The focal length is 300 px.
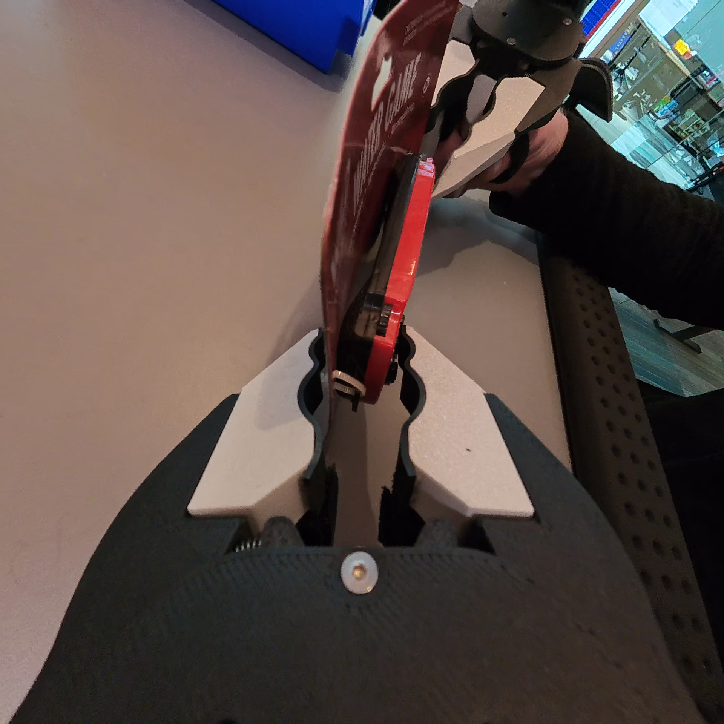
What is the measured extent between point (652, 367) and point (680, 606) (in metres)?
2.573

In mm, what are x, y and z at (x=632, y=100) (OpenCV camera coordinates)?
(3299, -3189, 3709)

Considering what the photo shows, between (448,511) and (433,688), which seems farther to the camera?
(448,511)

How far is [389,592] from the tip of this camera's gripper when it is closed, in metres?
0.117

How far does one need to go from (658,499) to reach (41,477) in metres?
0.392

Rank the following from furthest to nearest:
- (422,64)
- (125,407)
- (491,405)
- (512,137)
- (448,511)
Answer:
(512,137) > (125,407) > (422,64) > (491,405) > (448,511)

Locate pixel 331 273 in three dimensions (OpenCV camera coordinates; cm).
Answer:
(-0.7, -2.2, 7.5)

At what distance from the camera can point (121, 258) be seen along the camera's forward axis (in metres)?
0.164

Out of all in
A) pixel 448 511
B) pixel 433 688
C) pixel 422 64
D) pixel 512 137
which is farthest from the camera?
pixel 512 137

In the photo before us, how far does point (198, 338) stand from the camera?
6.49 inches

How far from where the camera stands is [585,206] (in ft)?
0.977

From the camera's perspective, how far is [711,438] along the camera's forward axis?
290 millimetres

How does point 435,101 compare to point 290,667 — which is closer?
point 290,667

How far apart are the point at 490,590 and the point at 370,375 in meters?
0.078

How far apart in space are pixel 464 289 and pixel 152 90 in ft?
0.926

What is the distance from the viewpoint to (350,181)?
0.080m

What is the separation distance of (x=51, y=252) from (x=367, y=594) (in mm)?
207

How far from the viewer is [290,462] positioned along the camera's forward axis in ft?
0.235

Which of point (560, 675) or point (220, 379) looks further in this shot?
point (220, 379)

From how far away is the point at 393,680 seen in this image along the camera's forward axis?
3.9 cm

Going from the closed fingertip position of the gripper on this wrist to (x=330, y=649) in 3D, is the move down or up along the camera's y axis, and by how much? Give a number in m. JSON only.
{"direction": "down", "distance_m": 0.055}

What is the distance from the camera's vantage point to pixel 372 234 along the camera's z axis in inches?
5.14

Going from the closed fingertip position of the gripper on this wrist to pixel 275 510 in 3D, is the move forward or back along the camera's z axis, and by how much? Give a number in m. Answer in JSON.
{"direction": "back", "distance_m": 0.086}

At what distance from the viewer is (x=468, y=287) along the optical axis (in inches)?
11.21

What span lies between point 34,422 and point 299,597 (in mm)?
148

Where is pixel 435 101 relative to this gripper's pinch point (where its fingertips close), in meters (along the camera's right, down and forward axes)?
(0.044, -0.143, 0.033)

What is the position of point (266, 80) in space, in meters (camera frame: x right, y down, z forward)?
(-0.086, -0.255, 0.276)
